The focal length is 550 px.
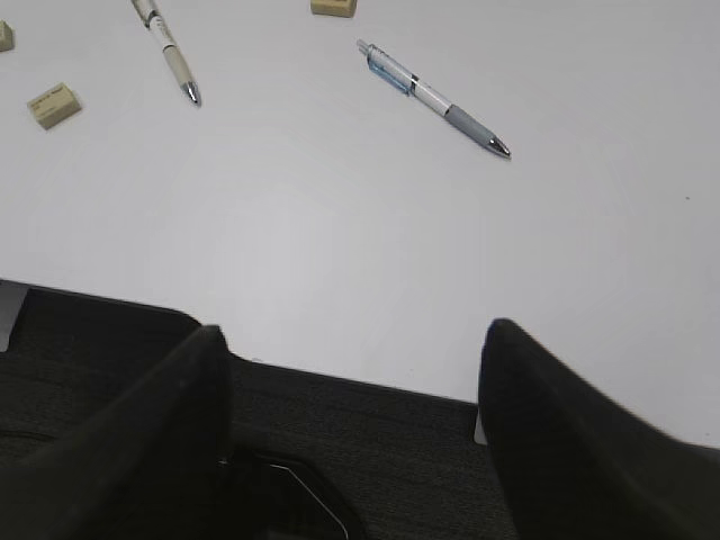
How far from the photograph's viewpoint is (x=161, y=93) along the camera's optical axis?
1.403 ft

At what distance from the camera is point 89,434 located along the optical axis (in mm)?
77

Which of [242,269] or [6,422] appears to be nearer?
[242,269]

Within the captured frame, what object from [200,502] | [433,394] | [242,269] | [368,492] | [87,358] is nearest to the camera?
[200,502]

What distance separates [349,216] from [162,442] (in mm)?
306

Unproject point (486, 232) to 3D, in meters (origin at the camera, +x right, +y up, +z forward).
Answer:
(0.084, 0.011, 0.374)

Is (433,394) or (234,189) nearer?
(433,394)

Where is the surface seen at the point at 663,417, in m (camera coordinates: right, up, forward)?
(0.178, -0.100, 0.329)

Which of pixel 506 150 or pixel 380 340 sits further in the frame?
pixel 506 150

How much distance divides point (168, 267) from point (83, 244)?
2.53 inches

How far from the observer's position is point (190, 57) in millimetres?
438

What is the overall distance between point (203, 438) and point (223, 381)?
0.01 m

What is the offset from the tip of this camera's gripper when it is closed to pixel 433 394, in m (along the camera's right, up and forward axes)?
(0.045, -0.065, 0.220)

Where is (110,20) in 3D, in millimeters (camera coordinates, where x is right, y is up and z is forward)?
(-205, 186, 455)

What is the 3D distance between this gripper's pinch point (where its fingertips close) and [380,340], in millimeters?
235

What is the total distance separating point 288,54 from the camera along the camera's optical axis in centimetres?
43.4

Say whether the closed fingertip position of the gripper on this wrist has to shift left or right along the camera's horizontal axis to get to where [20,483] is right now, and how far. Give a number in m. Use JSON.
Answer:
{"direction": "left", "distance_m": 0.039}

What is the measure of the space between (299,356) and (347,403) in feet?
2.48

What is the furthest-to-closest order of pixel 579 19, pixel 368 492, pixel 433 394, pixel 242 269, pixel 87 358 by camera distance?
pixel 87 358 > pixel 368 492 > pixel 579 19 > pixel 242 269 > pixel 433 394

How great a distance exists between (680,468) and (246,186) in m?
0.36

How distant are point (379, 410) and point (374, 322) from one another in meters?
0.76

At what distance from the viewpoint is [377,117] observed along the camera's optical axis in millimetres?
410

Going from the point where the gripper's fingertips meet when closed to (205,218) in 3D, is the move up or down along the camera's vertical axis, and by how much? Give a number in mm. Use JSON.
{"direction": "up", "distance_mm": 46}

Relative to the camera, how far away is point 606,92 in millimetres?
407

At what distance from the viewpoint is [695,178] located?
380 millimetres

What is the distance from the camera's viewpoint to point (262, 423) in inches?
42.04

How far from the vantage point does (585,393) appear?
0.09 m
